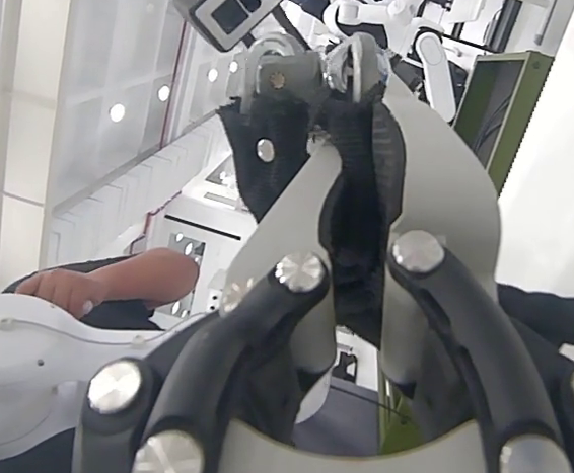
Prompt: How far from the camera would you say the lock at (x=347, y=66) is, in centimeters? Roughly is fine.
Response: 11 cm.

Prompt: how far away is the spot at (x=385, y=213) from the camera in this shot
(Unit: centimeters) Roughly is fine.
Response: 11 cm.

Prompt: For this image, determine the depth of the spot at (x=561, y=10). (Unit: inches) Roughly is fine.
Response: 83 in.

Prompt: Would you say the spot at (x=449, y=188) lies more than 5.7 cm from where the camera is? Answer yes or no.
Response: Yes.

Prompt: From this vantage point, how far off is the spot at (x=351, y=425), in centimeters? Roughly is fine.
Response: 90 cm.

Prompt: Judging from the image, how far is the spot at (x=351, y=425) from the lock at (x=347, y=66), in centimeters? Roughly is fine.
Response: 88 cm.

